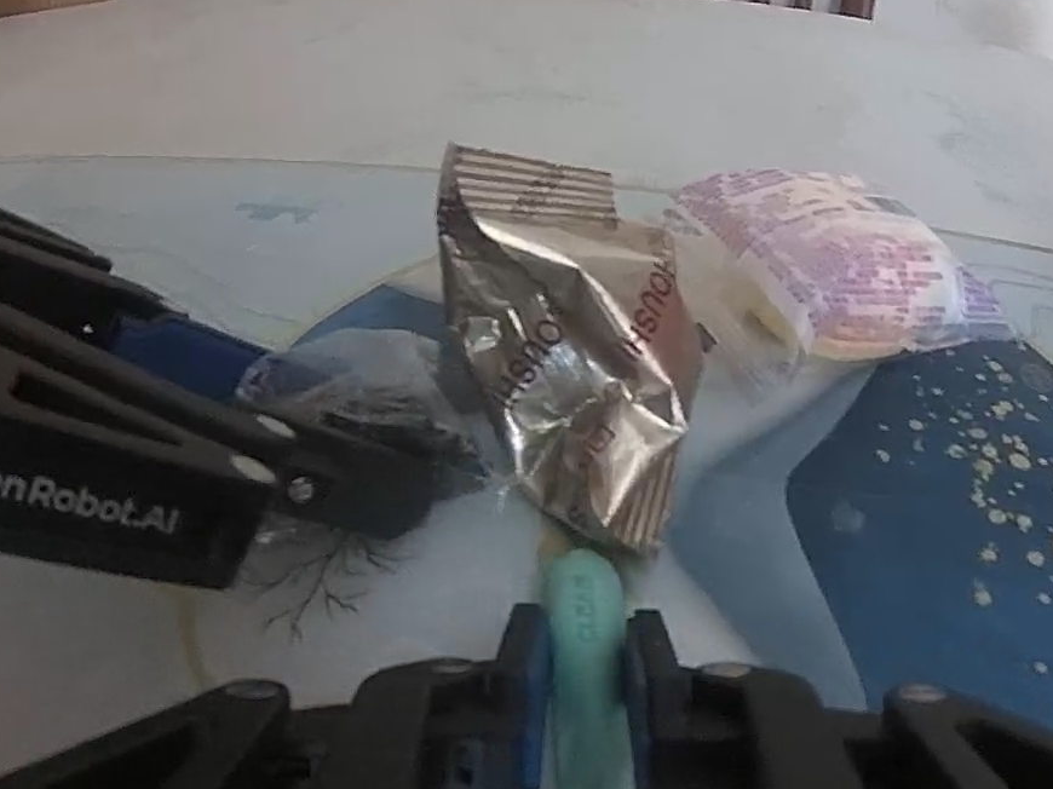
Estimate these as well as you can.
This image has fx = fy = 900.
est. length of the silver foil wrapper: 9 cm.
the silver foil wrapper physical width: 5 cm.
deeper of the silver foil wrapper and the mint-green handle: The silver foil wrapper.
